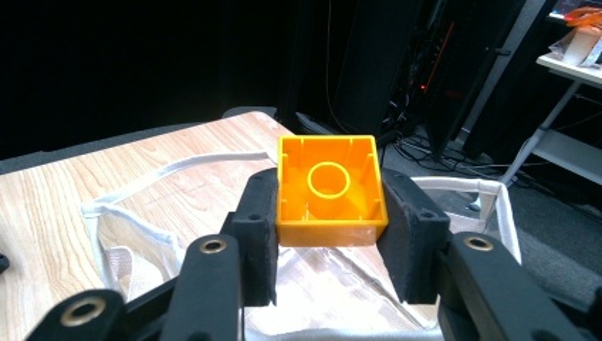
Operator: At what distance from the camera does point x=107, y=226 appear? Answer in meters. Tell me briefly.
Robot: The camera is 0.22 metres from point x=107, y=226.
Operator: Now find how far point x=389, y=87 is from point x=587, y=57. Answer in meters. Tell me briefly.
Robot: Around 0.72 metres.
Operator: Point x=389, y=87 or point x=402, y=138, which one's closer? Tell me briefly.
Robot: It looks like point x=389, y=87 is nearer.
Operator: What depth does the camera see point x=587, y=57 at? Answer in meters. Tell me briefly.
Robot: Its depth is about 1.12 metres.
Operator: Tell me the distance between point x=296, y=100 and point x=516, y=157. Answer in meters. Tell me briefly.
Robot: Somewhere around 1.24 metres.
